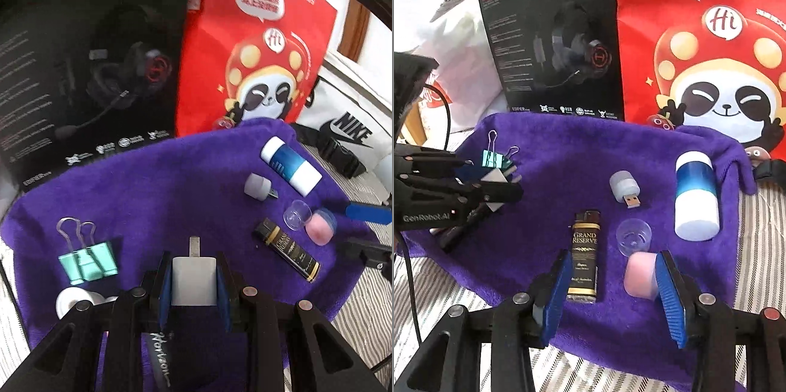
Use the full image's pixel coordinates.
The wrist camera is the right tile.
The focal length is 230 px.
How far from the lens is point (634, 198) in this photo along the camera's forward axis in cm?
19.4

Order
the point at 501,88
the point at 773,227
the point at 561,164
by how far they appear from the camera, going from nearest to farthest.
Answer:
the point at 773,227, the point at 561,164, the point at 501,88

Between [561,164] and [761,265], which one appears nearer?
[761,265]

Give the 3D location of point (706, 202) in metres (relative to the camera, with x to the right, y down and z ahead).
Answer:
(0.086, 0.005, 0.150)

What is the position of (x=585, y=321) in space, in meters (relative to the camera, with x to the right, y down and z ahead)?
(-0.005, 0.090, 0.143)

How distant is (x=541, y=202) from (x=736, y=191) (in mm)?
181

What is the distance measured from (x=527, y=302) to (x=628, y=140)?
0.645ft

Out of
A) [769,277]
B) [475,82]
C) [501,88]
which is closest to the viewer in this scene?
[769,277]

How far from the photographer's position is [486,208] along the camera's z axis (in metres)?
0.218

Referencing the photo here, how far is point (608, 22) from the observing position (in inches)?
7.24

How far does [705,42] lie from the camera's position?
0.476ft

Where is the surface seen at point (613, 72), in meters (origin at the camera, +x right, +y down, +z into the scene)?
(0.024, -0.143, 0.230)

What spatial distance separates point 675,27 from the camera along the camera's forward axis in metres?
0.149

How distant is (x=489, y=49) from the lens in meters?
0.275

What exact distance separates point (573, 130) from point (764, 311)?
249 millimetres

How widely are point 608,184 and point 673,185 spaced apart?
6.4 centimetres

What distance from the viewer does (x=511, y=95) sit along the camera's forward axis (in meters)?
0.327

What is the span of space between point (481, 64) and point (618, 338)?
39.4 cm

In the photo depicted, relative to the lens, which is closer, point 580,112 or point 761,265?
point 761,265

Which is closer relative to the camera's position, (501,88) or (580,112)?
(580,112)

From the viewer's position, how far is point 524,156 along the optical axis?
27.3 cm

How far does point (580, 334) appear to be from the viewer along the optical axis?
134mm

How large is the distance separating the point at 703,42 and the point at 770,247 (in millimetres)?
196
